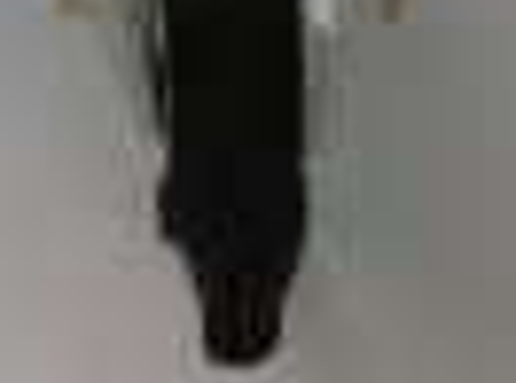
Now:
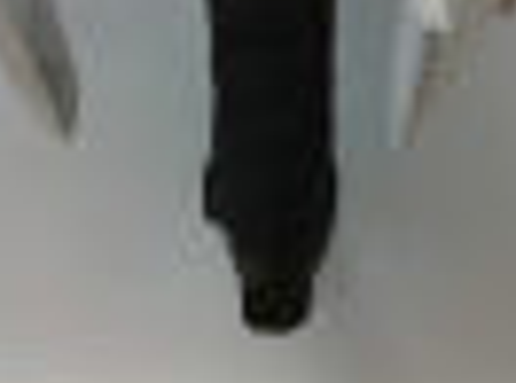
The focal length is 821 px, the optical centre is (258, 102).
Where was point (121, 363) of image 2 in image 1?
out of view
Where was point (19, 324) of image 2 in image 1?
out of view
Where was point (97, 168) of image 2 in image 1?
out of view
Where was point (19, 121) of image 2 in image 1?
out of view
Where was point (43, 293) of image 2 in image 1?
out of view
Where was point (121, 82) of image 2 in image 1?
out of view
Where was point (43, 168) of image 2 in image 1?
out of view
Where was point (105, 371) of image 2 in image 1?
out of view
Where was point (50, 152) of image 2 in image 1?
out of view
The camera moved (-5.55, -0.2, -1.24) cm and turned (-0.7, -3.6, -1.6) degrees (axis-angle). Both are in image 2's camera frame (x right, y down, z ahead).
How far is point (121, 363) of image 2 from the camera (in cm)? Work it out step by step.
Same point in image 1: out of view, so can't triangulate
Estimated depth ≈ 32.8 cm
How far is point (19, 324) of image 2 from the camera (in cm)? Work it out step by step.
Same point in image 1: out of view, so can't triangulate
Estimated depth ≈ 32.2 cm
